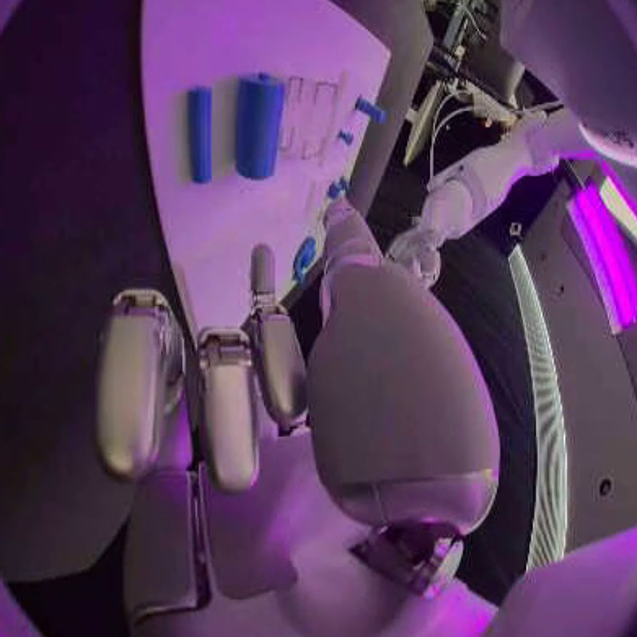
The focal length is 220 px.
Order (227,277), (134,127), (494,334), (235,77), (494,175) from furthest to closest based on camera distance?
1. (494,334)
2. (494,175)
3. (227,277)
4. (235,77)
5. (134,127)

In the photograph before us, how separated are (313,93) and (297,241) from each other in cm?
19.8

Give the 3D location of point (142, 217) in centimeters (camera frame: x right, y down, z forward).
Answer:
(-11.1, -5.0, 10.5)

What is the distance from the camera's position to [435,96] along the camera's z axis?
1.048 metres

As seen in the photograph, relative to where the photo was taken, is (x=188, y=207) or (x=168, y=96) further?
(x=188, y=207)

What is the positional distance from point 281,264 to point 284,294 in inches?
3.34

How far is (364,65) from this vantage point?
0.696 ft

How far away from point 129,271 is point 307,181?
22.6 centimetres

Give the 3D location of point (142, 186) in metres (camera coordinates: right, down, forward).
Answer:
(-0.104, -0.062, 0.094)

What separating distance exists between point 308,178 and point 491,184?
357mm

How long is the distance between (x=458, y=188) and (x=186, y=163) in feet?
1.393

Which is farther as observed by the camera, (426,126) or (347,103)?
(426,126)

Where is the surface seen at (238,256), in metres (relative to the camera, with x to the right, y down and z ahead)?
(-0.085, -0.053, 0.220)

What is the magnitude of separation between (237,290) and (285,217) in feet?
0.322

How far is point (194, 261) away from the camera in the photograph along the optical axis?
16.7 cm

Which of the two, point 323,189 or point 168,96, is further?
point 323,189

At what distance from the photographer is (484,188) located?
1.050ft

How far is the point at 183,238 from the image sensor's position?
0.144 m

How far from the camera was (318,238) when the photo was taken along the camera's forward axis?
15.89 inches

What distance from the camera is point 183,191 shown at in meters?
0.122

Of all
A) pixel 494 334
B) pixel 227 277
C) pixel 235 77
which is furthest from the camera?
pixel 494 334

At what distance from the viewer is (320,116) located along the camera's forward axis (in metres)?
0.189

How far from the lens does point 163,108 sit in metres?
0.079
